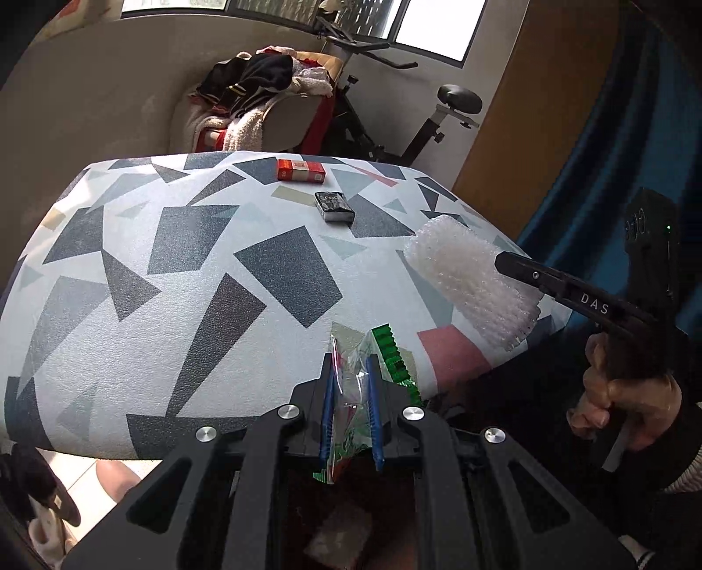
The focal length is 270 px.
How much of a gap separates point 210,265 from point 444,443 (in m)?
0.274

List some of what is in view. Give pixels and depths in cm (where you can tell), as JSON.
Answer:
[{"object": "crumpled clear plastic wrapper", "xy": [351, 386]}, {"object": "desk", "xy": [184, 262], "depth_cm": 25.5}]

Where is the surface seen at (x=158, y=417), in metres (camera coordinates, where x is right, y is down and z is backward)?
(-0.140, 0.092, -0.145)

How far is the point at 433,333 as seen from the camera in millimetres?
279

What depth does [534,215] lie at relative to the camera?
67.3 centimetres

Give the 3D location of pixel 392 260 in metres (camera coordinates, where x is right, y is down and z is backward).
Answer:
(0.057, -0.041, -0.353)

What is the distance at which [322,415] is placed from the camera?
0.261 ft

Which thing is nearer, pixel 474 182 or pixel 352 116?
pixel 474 182

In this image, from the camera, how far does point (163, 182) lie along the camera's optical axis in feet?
1.190

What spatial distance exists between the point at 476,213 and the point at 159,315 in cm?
67.6

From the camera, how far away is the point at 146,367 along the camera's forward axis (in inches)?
6.58

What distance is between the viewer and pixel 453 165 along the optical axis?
120.0 centimetres

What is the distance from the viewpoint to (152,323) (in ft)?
0.640

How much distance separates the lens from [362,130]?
3.753 feet

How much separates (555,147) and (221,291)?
0.899 meters

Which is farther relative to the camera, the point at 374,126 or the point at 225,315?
the point at 374,126

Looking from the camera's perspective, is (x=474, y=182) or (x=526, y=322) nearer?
(x=526, y=322)

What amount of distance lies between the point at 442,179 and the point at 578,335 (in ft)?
3.763
